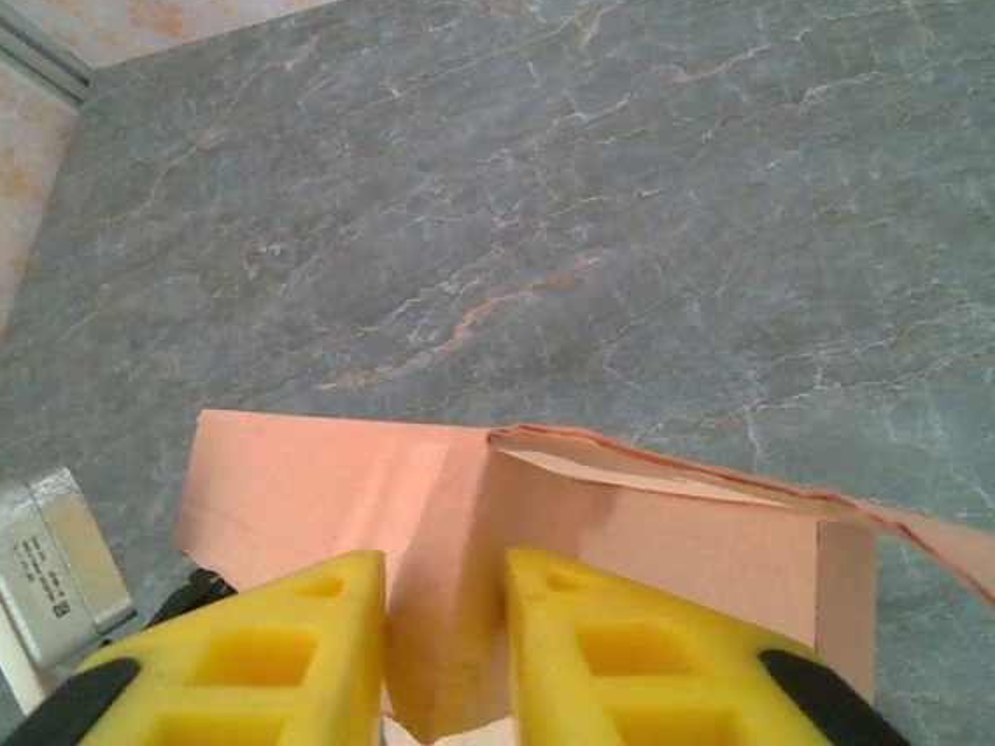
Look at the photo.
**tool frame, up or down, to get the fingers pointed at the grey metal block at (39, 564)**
down

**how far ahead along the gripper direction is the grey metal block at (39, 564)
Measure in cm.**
about 4.6 cm

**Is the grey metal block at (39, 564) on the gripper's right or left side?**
left

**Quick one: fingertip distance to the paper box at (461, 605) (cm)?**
about 0.8 cm

